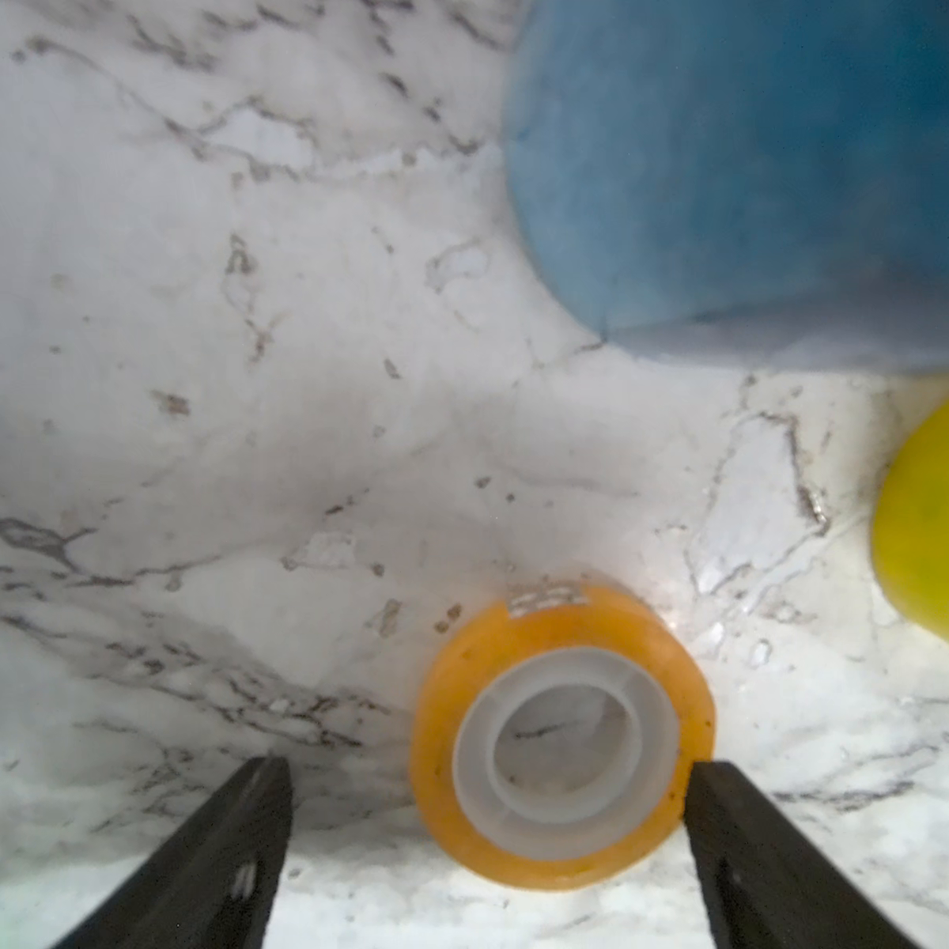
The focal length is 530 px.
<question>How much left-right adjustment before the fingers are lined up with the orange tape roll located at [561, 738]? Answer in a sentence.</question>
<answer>The left/right gap between the gripper fingers and the orange tape roll located at [561, 738] measures 14 mm right.</answer>
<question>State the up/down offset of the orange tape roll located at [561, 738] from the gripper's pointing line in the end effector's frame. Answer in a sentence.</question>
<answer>The TCP, moving up or down in the tool frame to center on the orange tape roll located at [561, 738], needs to go 3 mm up.</answer>
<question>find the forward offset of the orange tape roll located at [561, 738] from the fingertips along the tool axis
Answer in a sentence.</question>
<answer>Along where the gripper points, the separation between its tips and the orange tape roll located at [561, 738] is 7 mm.</answer>
